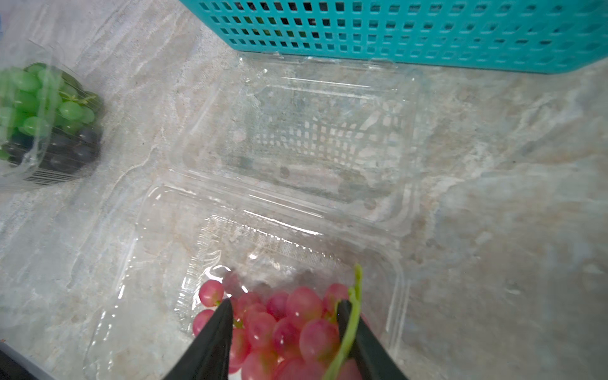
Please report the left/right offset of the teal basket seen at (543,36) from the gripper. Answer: Right 0.151 m
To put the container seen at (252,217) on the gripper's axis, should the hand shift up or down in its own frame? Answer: Down
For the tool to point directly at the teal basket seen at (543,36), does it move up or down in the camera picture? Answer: Up
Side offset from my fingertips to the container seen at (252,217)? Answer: Left 0.041 m
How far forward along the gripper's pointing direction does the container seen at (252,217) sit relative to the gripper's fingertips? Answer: Approx. 0.107 m
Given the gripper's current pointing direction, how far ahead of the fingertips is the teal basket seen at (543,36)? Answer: Approx. 0.093 m
